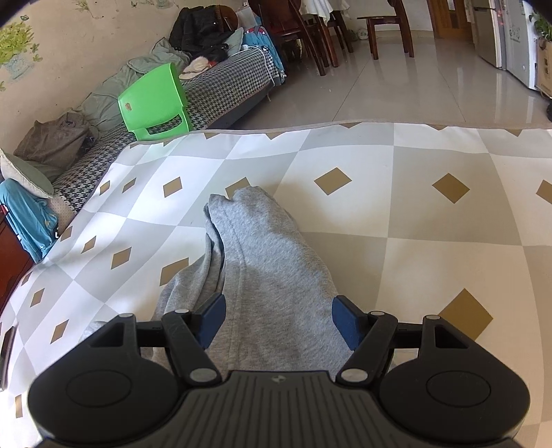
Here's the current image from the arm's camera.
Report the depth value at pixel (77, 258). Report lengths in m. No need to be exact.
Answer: 0.46m
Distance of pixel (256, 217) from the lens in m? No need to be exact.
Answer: 0.27m
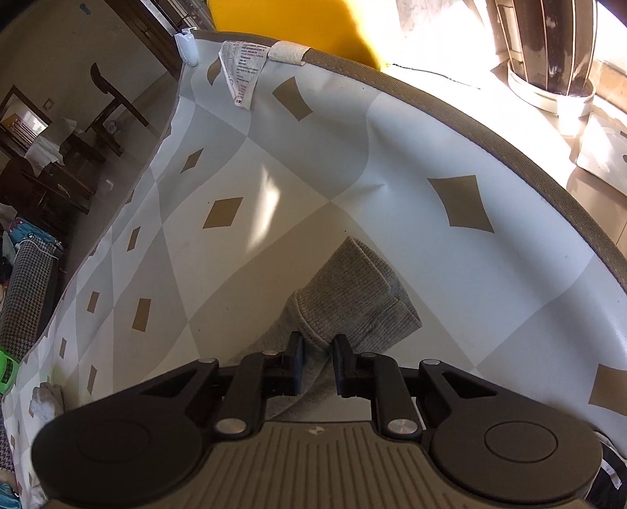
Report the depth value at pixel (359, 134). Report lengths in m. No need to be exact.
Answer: 0.23m
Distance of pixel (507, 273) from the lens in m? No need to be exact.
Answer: 0.18m
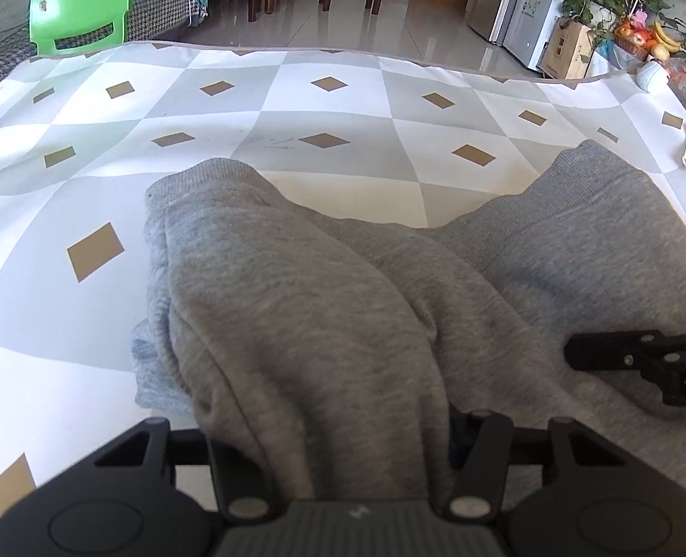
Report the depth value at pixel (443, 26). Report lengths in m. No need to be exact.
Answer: 2.25m
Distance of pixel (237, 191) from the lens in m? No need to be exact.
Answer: 0.13m
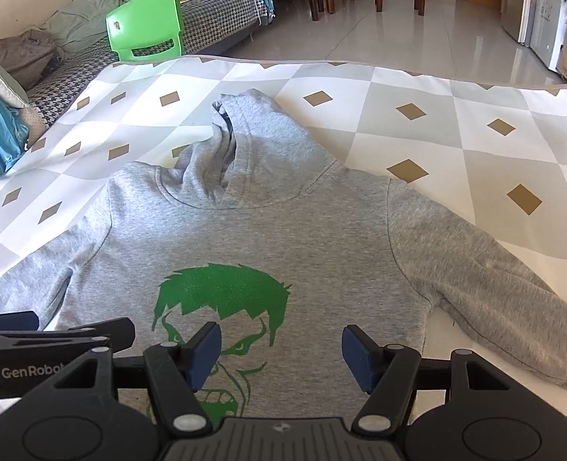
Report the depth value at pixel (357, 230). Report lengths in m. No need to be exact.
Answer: 0.30m
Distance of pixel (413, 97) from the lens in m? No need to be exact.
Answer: 0.52m
